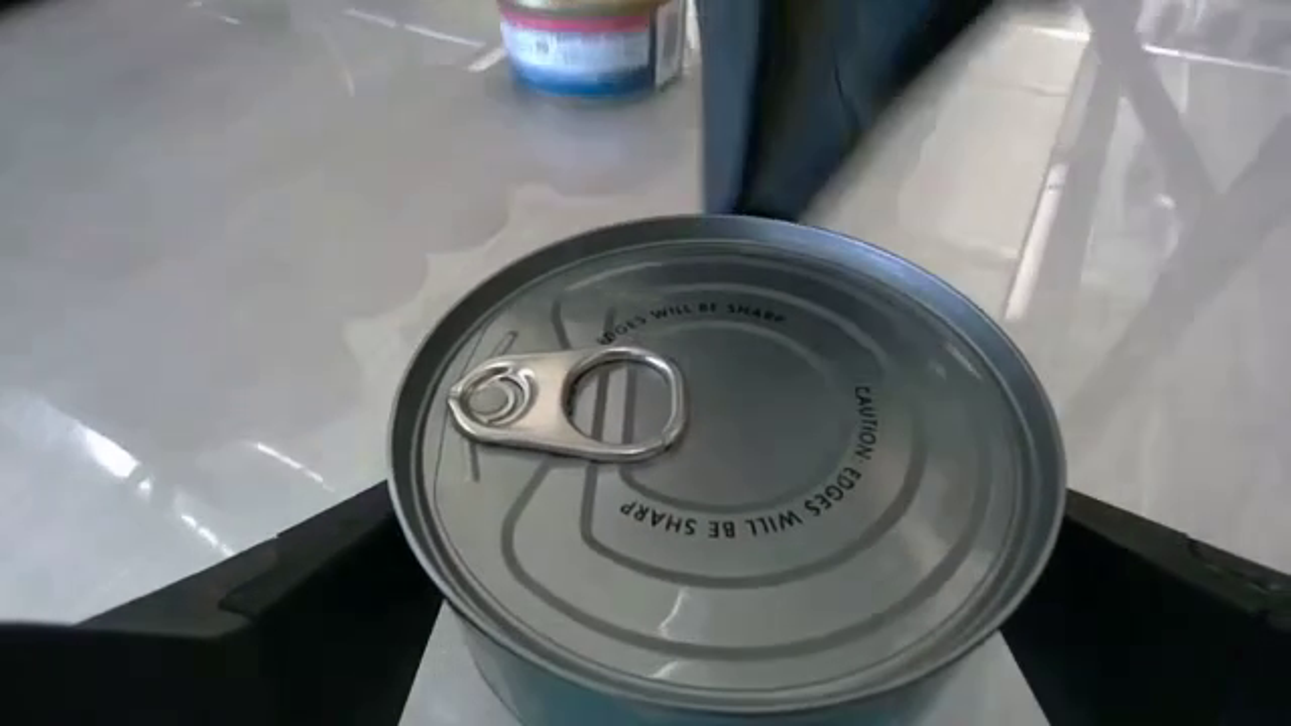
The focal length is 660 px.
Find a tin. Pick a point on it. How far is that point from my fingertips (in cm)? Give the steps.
Where the fingertips would meet: at (712, 484), depth ≈ 11.0 cm
Tin: at (729, 491), depth ≈ 8.3 cm
Forward = object depth - fingertip depth = 8.3 - 11.0 = -2.7 cm
Right of the fingertips ≈ 0.0 cm
Down from the fingertips ≈ -0.4 cm
Total distance = √(forward² + right² + down²) = √((-2.7)² + 0.0² + (-0.4)²) = 2.7 cm
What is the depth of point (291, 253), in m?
0.218
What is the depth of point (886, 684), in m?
0.067
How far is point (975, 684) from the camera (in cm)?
12.6
